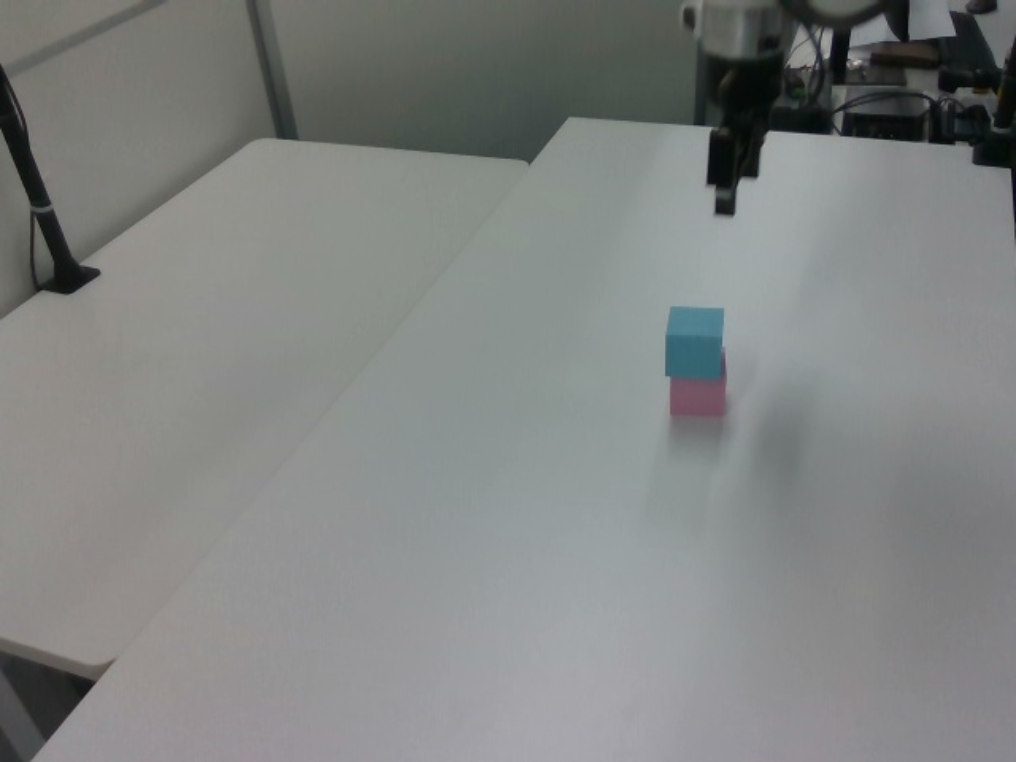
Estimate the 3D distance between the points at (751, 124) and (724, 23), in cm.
11.7
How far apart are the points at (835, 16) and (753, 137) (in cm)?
20.2
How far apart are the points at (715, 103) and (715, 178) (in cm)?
7.4
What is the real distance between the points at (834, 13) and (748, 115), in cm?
19.5
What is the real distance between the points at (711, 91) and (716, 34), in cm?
6.4
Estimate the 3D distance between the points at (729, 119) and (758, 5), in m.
0.12
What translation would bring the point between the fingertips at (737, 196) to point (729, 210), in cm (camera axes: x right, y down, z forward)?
-1.9, 2.4, -4.5
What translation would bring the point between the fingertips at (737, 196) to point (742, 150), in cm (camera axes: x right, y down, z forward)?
-1.0, -3.6, -6.3
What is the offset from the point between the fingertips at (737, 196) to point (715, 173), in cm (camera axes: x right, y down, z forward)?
-3.8, -1.1, -6.2
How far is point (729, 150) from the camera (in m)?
0.96
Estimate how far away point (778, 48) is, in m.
0.93
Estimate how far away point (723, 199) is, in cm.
101.3
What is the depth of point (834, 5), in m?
0.79
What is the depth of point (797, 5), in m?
0.81
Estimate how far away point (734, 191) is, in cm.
101.0
